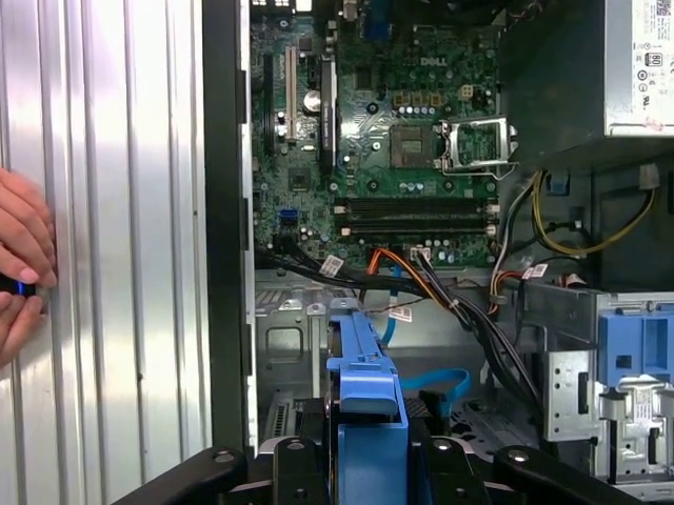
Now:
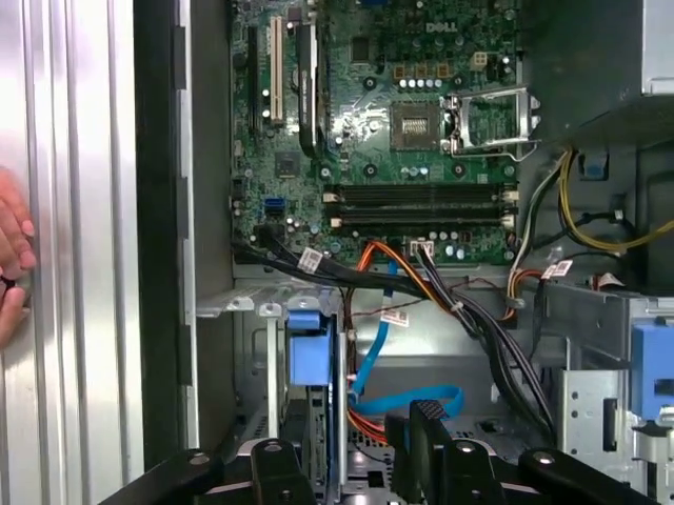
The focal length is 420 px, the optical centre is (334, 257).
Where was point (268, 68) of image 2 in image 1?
[281, 92]
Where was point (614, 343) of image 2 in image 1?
[584, 329]
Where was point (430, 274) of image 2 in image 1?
[430, 276]
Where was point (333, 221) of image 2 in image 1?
[343, 230]
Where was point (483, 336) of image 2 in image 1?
[476, 328]
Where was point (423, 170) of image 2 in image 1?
[419, 186]
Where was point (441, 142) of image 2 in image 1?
[434, 161]
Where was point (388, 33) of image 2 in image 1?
[387, 64]
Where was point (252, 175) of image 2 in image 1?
[267, 188]
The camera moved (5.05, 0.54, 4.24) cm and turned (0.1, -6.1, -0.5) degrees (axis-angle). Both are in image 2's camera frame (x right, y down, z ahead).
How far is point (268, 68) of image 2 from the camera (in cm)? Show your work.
Match in image 1: (281, 92)
Lens distortion: small
With the camera's turn undone = (281, 92) rotated by (-0.1, 6.1, 0.5) degrees = (327, 94)
Shift in x = 327 - 268 = 59 px
Pixels from centre = 327 - 334 = -7 px
Depth = (focal length · move right - pixels from centre · move ahead) / shift = (420 · 5.05 - (-7) · 4.24) / 59 = (2121 - (-29.68)) / 59 = 2150.68 / 59 = 36.5 cm
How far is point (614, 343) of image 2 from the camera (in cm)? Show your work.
Match in image 1: (584, 329)
Lens distortion: small
With the camera's turn undone = (584, 329) rotated by (-0.1, 6.1, 0.5) degrees = (648, 338)
Shift in x = 648 - 614 = 34 px
Pixels from centre = 648 - 334 = 314 px
Depth = (focal length · move right - pixels from centre · move ahead) / shift = (420 · 5.05 - 314 · 4.24) / 34 = (2121 - 1331.36) / 34 = 789.64 / 34 = 23.2 cm
